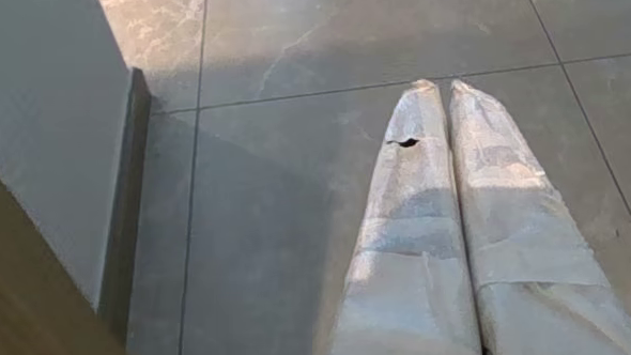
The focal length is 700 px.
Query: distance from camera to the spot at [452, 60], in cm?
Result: 116.9
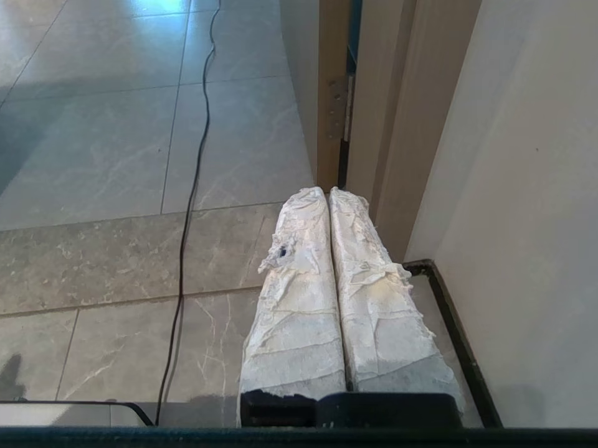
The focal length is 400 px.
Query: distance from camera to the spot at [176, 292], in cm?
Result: 87.6
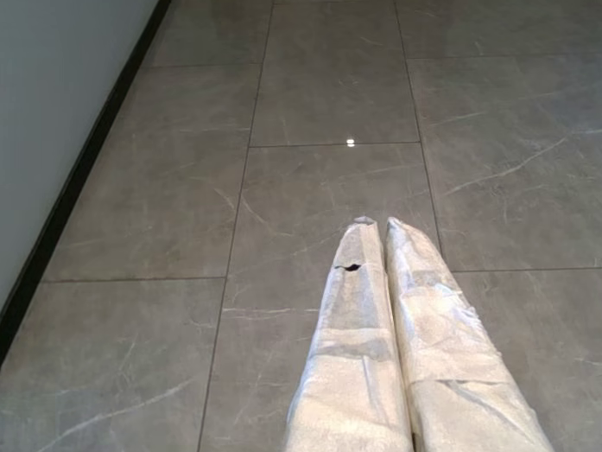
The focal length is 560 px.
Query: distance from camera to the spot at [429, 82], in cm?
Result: 150.7
